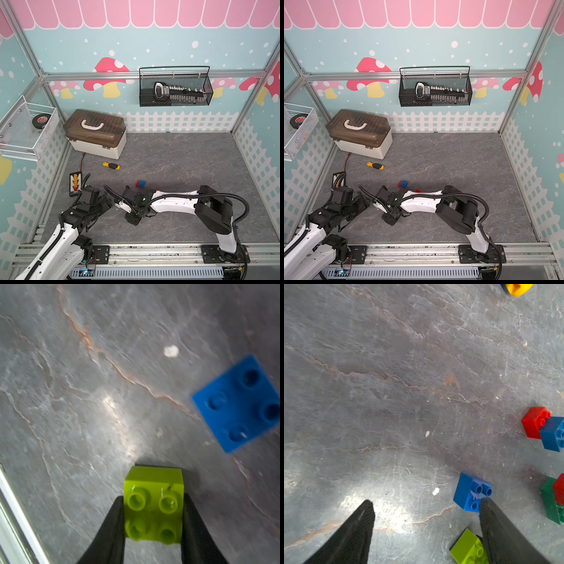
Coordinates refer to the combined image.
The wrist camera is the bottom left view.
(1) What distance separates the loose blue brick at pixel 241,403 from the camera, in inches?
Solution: The loose blue brick at pixel 241,403 sits 2.6in from the camera.
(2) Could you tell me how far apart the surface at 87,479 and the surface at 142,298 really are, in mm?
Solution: The 3D distance between the surface at 87,479 and the surface at 142,298 comes to 115mm.
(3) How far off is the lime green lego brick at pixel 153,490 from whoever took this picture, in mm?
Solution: The distance between the lens and the lime green lego brick at pixel 153,490 is 83mm.
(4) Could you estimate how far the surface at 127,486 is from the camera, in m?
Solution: The surface at 127,486 sits 0.085m from the camera.
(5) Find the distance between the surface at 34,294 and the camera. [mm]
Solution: The camera sees the surface at 34,294 at a depth of 107mm.
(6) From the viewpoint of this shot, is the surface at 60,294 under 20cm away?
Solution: Yes
